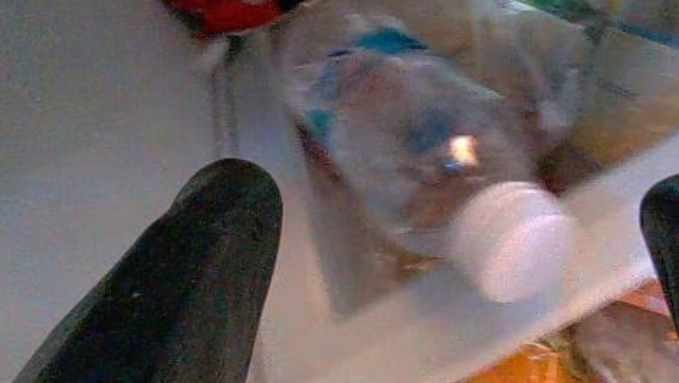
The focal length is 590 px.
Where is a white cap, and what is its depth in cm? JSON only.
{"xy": [512, 235], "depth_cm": 14.3}
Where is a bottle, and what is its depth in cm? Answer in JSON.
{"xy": [675, 53], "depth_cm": 27.8}
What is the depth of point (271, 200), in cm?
9.6
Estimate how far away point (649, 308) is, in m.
0.287
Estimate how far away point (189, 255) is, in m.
0.071
